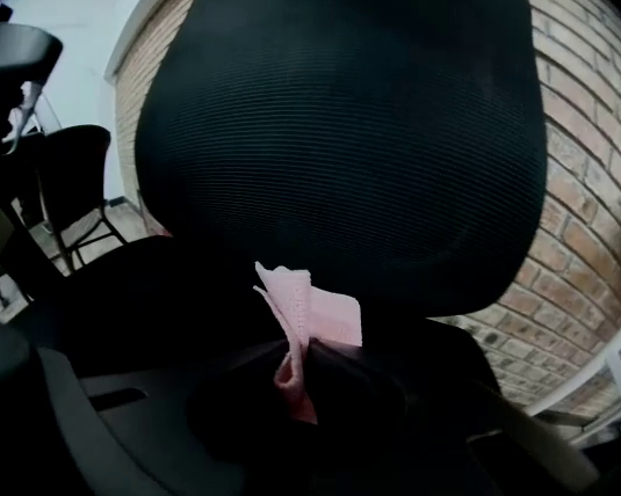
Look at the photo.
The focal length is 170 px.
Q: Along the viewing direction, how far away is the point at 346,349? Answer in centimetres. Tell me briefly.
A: 8 centimeters, roughly.
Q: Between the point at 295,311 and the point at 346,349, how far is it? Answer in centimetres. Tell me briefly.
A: Straight line: 4 centimeters.
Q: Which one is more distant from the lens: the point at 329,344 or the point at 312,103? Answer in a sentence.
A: The point at 312,103 is the farther one.
